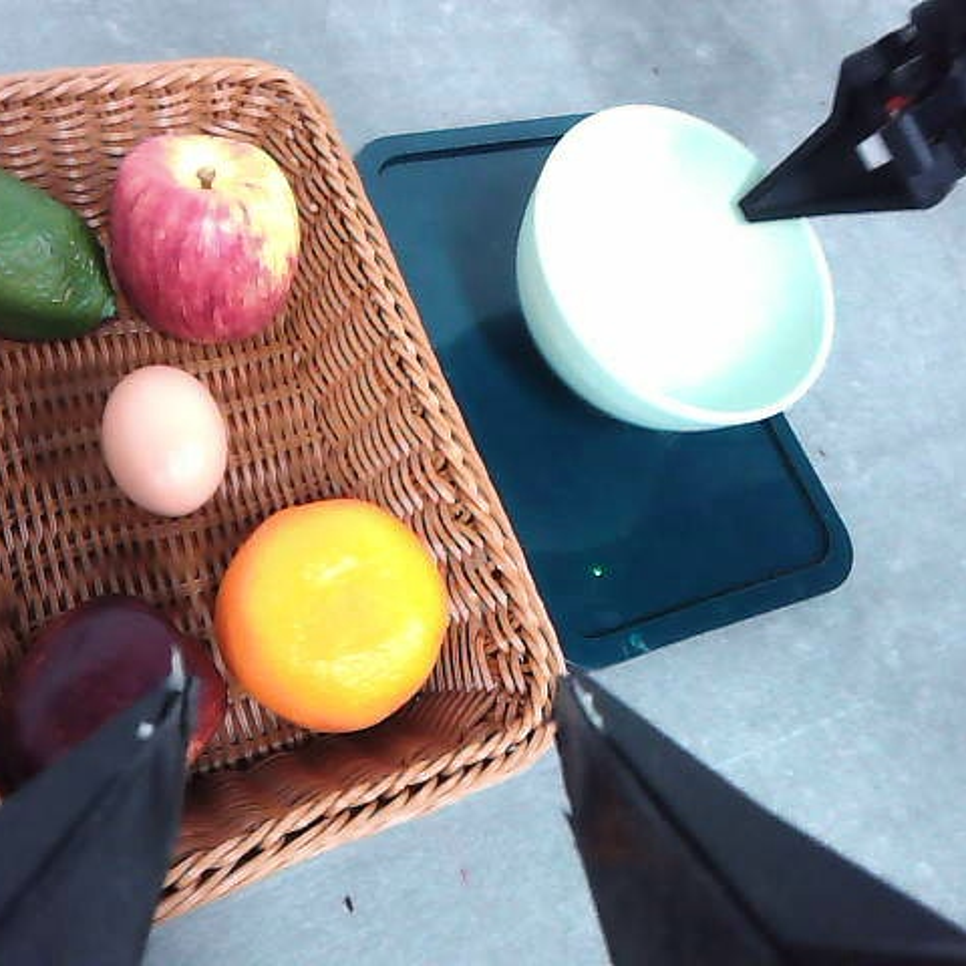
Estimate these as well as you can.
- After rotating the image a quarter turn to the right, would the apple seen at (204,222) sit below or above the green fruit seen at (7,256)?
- Below
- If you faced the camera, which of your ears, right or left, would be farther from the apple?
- Left
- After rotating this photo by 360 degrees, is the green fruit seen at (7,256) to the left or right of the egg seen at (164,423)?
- Left
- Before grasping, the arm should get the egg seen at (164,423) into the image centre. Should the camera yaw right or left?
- Left
